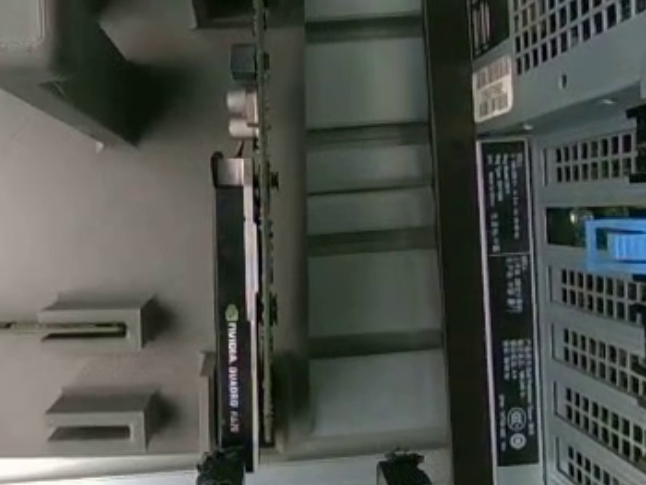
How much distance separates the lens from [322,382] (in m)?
0.282

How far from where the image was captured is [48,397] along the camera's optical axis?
265 mm

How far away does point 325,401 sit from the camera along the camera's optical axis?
0.282m

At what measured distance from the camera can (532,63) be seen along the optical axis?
0.211m

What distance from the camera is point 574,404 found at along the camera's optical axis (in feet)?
0.805

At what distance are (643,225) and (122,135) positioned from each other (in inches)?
6.55

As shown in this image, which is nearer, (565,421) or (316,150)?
(565,421)

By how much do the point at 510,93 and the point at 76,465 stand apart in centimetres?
20.8

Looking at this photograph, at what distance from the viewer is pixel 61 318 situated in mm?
242

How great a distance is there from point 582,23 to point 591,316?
9.3 cm

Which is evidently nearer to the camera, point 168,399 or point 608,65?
point 608,65

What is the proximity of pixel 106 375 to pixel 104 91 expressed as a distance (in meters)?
0.114

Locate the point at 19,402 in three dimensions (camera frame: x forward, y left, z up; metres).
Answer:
(0.264, 0.115, -0.061)

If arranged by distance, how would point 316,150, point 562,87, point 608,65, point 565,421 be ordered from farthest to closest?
point 316,150
point 565,421
point 562,87
point 608,65

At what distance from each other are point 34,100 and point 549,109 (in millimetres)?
133

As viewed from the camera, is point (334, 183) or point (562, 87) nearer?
point (562, 87)

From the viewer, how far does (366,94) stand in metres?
0.278

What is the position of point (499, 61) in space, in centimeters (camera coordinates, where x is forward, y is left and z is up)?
(23.6, -5.5, 5.7)

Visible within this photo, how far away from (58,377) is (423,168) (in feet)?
0.522

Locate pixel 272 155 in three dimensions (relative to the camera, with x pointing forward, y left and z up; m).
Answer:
(0.270, 0.019, 0.032)

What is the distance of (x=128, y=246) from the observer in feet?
0.876

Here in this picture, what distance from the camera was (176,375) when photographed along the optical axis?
270 mm

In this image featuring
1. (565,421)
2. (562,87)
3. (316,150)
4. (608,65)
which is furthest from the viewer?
(316,150)
